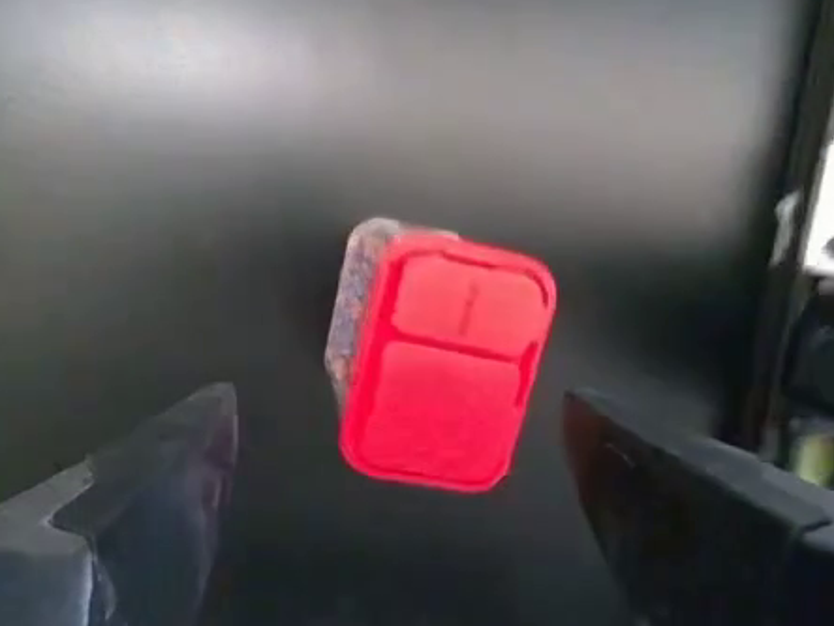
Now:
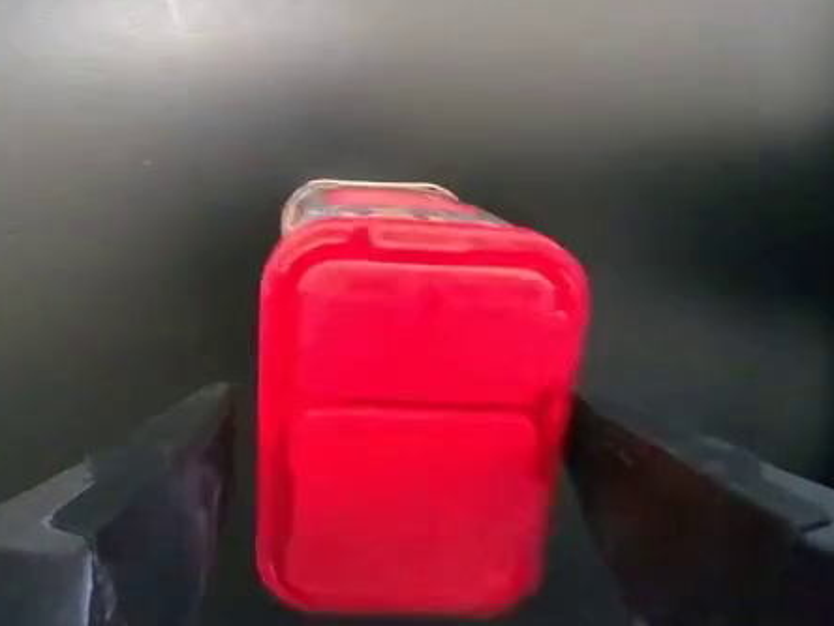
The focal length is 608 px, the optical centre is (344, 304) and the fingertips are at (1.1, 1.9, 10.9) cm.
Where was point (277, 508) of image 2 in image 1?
[361, 403]
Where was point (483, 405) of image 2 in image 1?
[493, 358]
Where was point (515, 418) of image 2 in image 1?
[510, 364]
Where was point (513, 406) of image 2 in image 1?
[510, 357]
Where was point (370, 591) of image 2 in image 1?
[411, 468]
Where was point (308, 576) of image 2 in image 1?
[376, 449]
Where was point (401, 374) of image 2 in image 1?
[450, 332]
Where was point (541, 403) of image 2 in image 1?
[526, 357]
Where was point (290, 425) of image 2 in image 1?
[382, 349]
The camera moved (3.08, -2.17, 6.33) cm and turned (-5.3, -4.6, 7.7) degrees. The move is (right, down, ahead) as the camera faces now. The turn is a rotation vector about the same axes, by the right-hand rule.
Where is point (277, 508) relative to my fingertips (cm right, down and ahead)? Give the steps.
Same point in image 1: (361, 403)
Lens distortion: small
Corrected for the turn = (361, 403) rotated by (5.3, 4.6, -7.7) degrees = (419, 340)
Shift in y = 340 - 508 = -168 px
Pixels from centre = 340 - 304 = 36 px
Depth = (focal length · move down - pixels from centre · move ahead) / shift = (608 · (-2.17) - 36 · 6.33) / (-168) = (-1319.36 - 227.88) / (-168) = -1547.24 / (-168) = 9.2 cm
Right of the camera = (x - centre x) · depth / focal length = (277 - 344) · 9.2 / 608 = -1.0 cm
Down from the camera = (y - centre y) · depth / focal length = (508 - 304) · 9.2 / 608 = 3.1 cm
From the fingertips = (right, down, depth) - fingertips = (-1.0, 3.1, 9.2) - (1.1, 1.9, 10.9) = (-2.1, 1.2, -1.7) cm
Would the fingertips close on that exact spot? maybe
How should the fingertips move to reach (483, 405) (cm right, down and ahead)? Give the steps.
Same point in image 1: (493, 358)
Lens distortion: small
Corrected for the turn = (493, 358) rotated by (5.3, 4.6, -7.7) degrees = (548, 278)
Shift in y = 278 - 405 = -127 px
Pixels from centre = 278 - 304 = -26 px
Depth = (focal length · move down - pixels from centre · move ahead) / shift = (608 · (-2.17) - (-26) · 6.33) / (-127) = (-1319.36 - (-164.58)) / (-127) = -1154.78 / (-127) = 9.1 cm
Right of the camera = (x - centre x) · depth / focal length = (483 - 344) · 9.1 / 608 = 2.1 cm
Down from the camera = (y - centre y) · depth / focal length = (405 - 304) · 9.1 / 608 = 1.5 cm
From the fingertips = (right, down, depth) - fingertips = (2.1, 1.5, 9.1) - (1.1, 1.9, 10.9) = (1.0, -0.4, -1.8) cm
Would the fingertips close on that exact spot? yes
